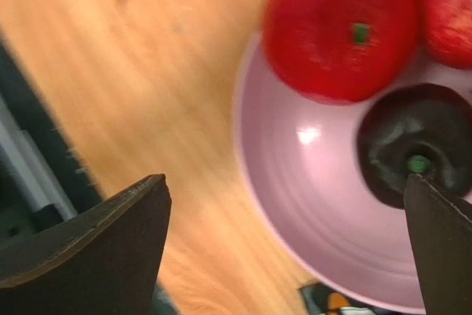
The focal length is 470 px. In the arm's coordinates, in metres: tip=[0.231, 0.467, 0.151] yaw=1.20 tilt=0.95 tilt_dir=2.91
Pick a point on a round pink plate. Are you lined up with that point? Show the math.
Round pink plate: at (308, 200)
Where the gripper would land if it went straight down: (331, 173)
Offset right in the picture: about -0.013 m
Offset up in the picture: about -0.016 m
Picture right, in the arm's axes = (cos(yaw), sin(yaw)) = (cos(1.20), sin(1.20)) = (0.362, 0.932)
Picture up, in the arm's axes = (-sin(yaw), cos(yaw)) = (-0.932, 0.362)
Move = offset right * picture right + offset up * picture up = -0.013 * (0.362, 0.932) + (-0.016) * (-0.932, 0.362) = (0.010, -0.018) m
Target = tip + move = (0.231, 0.467) + (0.010, -0.018) = (0.241, 0.449) m
Distance to move = sqrt(0.010^2 + (-0.018)^2) = 0.021 m
Lined up (within 0.02 m)? 0.021 >= 0.02, so no
